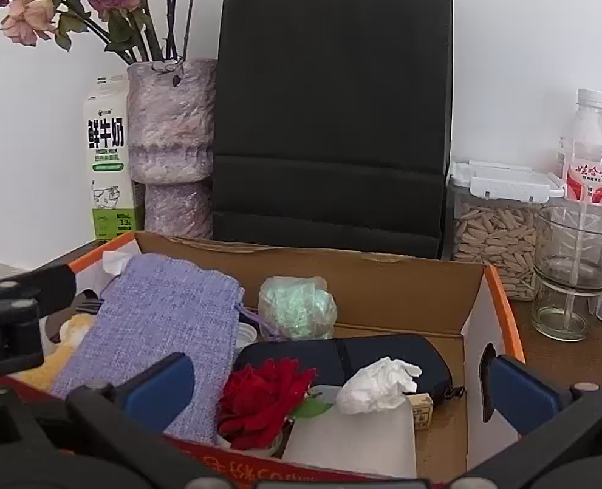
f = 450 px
The estimated depth of the surface at (x=503, y=93) from the camera is 0.466m.
The distance from the surface at (x=449, y=51) to the surface at (x=458, y=211) is 0.155m.
In camera coordinates, the surface at (x=458, y=211) has a depth of 0.423m.
The surface at (x=304, y=99) has a depth from the camera of 0.448m.
From the lens, the surface at (x=59, y=165) is about 0.757m away.
In camera coordinates, the surface at (x=33, y=89) has a depth of 0.733m.
